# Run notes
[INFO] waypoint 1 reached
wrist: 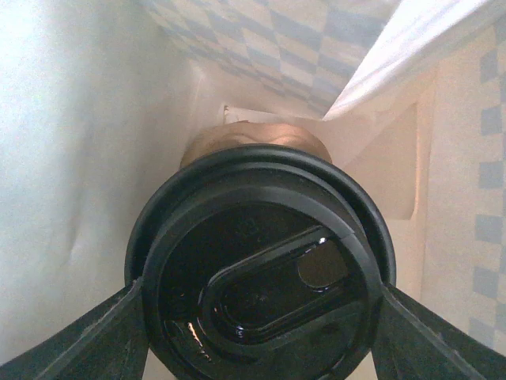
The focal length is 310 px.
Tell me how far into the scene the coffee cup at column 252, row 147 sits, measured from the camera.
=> 9.5 cm
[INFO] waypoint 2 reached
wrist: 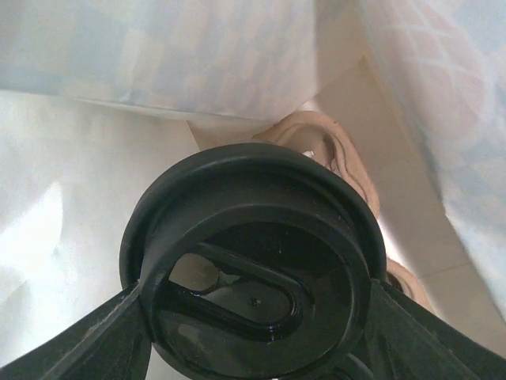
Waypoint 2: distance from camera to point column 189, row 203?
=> 8.9 cm
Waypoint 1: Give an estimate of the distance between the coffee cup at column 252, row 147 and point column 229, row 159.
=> 0.8 cm
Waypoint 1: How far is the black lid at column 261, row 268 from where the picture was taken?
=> 8.8 cm
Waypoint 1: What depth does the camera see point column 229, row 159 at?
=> 9.5 cm
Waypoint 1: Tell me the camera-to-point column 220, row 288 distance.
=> 8.9 cm
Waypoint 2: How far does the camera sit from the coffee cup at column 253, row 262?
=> 9.0 cm
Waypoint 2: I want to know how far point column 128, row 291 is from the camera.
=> 8.3 cm
